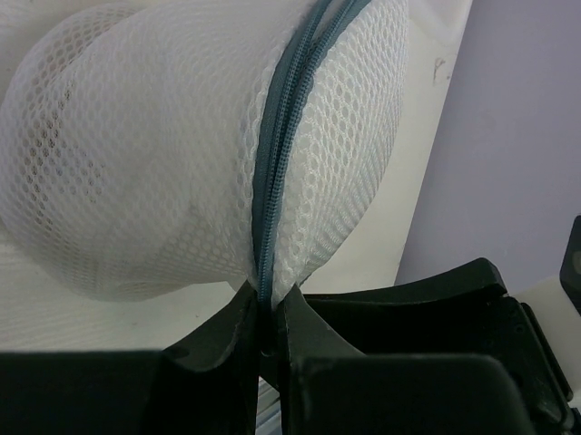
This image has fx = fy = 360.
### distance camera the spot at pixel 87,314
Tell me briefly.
21.8 centimeters, roughly.

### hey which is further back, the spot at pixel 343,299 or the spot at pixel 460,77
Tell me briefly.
The spot at pixel 460,77 is further away.

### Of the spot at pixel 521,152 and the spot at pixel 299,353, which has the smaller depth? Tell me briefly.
The spot at pixel 299,353 is in front.

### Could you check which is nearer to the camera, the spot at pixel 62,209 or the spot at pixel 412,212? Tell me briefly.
The spot at pixel 62,209, I think.

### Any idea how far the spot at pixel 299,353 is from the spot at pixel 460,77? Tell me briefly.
It comes to 75.7 centimeters.

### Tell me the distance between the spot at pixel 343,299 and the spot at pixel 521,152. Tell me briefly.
Around 61.0 centimeters, point to point.

